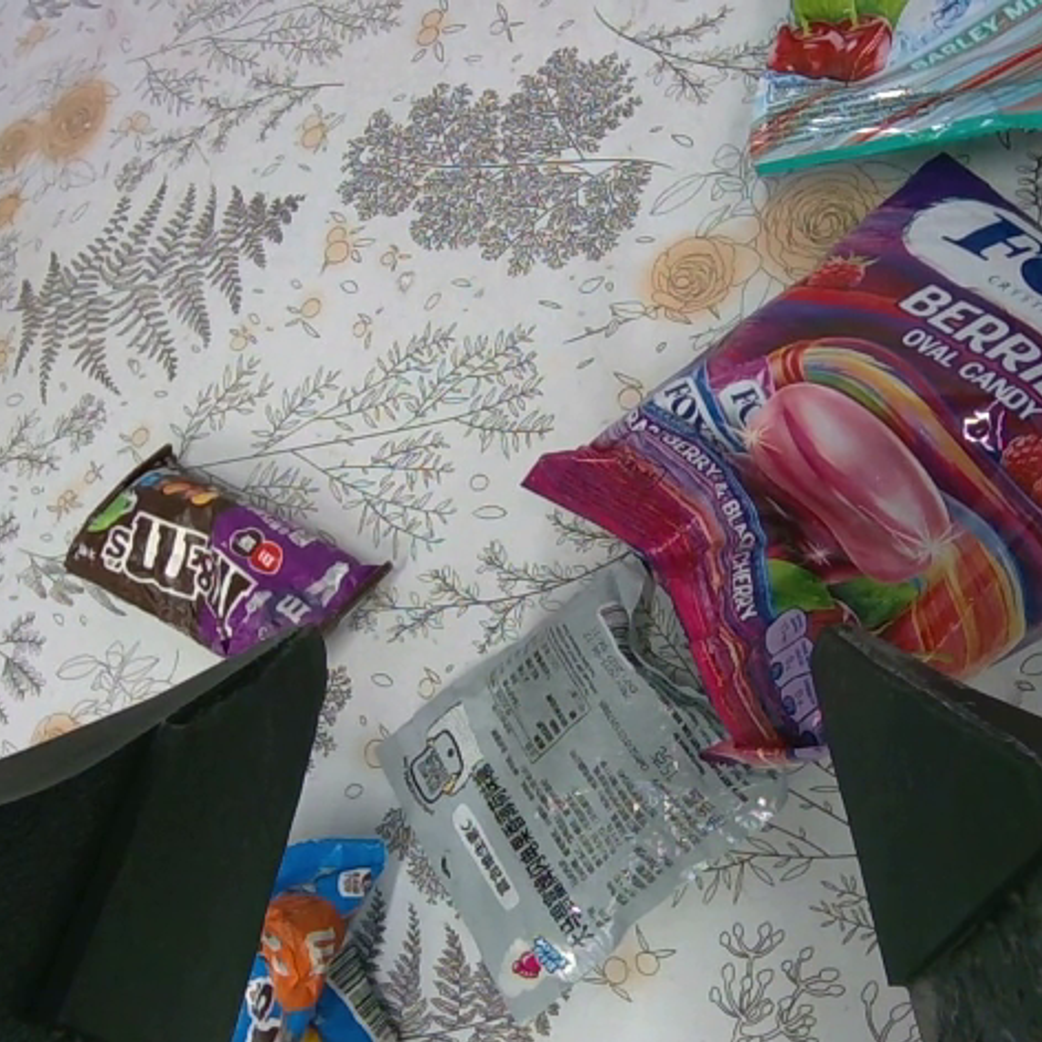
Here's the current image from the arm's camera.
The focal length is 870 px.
### How far does the purple-magenta snack packet at x=204, y=561 lie from the point of view of this shot, in millimeters?
281

### Can the hand, opened 98 millimeters, get around the purple-magenta snack packet at x=204, y=561? Yes or no?
Yes.

